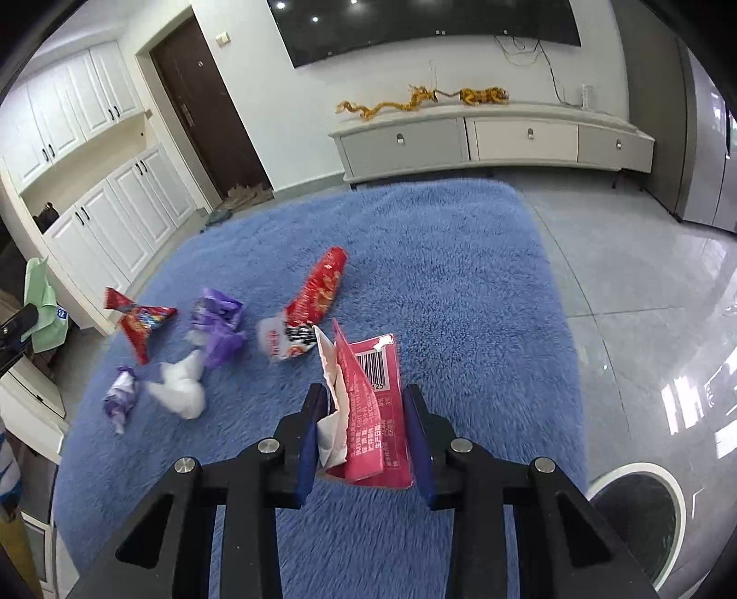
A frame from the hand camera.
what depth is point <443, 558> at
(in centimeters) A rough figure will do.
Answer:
Maybe 9 cm.
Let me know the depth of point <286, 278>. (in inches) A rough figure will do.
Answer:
Point <286, 278> sits about 11 in away.
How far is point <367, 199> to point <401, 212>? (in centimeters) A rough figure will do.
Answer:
6 cm
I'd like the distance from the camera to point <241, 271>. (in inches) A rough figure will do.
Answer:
12 in, roughly.
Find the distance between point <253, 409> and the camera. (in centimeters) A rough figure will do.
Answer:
Close to 19 cm.
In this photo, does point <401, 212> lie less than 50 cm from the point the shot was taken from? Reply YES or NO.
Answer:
YES
